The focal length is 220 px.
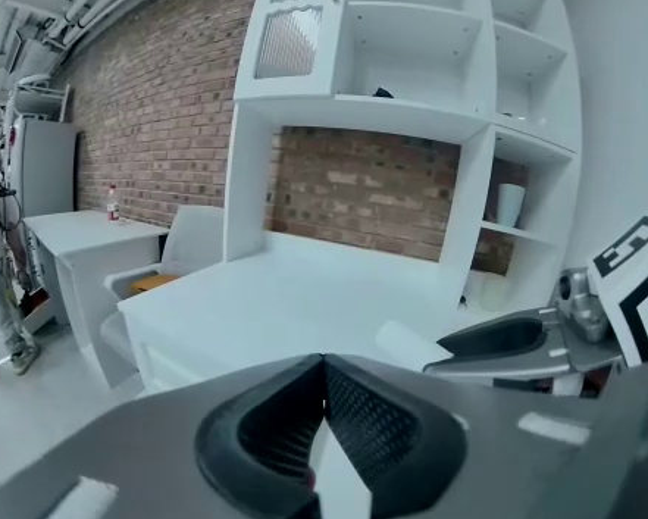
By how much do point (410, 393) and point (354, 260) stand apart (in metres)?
0.74

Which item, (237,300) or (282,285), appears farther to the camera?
(282,285)

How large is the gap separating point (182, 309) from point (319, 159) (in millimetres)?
710

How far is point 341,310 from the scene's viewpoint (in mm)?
501

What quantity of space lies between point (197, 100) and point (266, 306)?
3.681 ft

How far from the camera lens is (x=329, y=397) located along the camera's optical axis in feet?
0.33

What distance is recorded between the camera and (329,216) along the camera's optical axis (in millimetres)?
880

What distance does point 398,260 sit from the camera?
76.5 cm

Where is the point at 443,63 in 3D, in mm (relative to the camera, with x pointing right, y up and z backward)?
(419, 686, -555)

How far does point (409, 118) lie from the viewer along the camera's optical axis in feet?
1.70

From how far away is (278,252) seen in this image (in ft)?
2.89

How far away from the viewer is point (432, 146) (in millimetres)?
712

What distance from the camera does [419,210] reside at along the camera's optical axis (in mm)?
788

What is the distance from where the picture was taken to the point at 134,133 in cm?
102.6

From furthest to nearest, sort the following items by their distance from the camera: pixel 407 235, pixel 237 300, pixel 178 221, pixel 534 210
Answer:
pixel 178 221
pixel 407 235
pixel 534 210
pixel 237 300

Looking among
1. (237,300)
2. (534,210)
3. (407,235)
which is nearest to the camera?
(237,300)

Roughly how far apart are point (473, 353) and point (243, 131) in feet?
2.49

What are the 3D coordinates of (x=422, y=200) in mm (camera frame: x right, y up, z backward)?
(372, 221, -775)

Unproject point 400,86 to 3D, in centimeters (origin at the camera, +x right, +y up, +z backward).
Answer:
(26.6, 60.5, -62.1)

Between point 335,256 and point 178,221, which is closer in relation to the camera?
point 335,256

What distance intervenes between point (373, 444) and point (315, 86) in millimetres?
654

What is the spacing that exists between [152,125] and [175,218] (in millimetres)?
631

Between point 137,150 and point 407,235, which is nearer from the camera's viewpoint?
point 407,235
